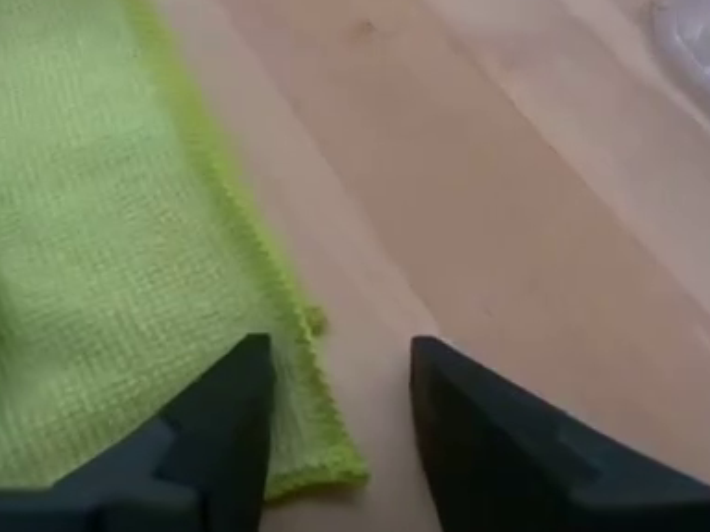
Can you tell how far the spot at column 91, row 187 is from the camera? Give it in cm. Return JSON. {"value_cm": 11.9}
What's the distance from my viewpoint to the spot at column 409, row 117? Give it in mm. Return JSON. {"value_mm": 138}
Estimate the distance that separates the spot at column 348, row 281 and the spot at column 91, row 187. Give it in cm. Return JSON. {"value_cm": 5.6}
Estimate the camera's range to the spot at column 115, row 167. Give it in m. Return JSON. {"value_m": 0.122}
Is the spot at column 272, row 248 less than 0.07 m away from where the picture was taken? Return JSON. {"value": false}
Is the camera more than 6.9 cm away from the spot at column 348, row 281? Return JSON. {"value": true}
